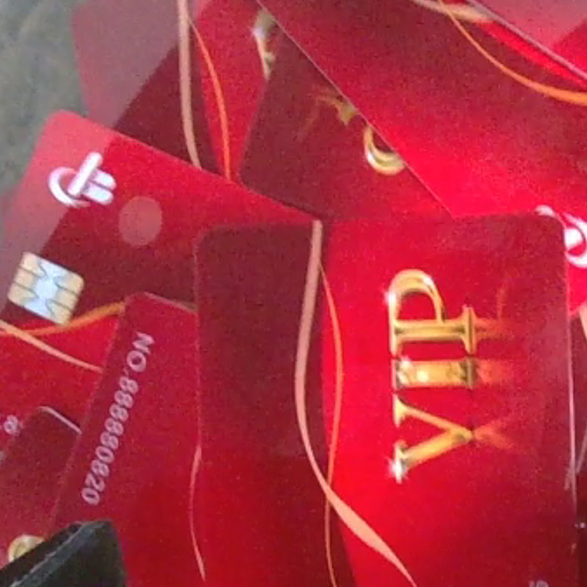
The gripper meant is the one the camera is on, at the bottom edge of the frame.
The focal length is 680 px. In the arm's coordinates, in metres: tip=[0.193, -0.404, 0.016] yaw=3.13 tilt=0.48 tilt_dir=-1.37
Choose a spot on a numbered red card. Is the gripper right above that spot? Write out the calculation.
Numbered red card: pixel (108, 217)
Spot straight below the gripper: (382, 551)
Offset right in the image ≈ -0.043 m
Offset up in the image ≈ 0.051 m
Image right, in the arm's axes = (cos(yaw), sin(yaw)) = (cos(3.13), sin(3.13)) = (-1.000, 0.012)
Image up, in the arm's axes = (-sin(yaw), cos(yaw)) = (-0.012, -1.000)
Move = offset right × image right + offset up × image up = -0.043 × (-1.000, 0.012) + 0.051 × (-0.012, -1.000) = (0.042, -0.052) m
Target = tip + move = (0.193, -0.404) + (0.042, -0.052) = (0.235, -0.456) m
Length of the move = √(0.042² + (-0.052)²) = 0.067 m
Lined up (within 0.02 m)? 0.067 ≥ 0.02, so no
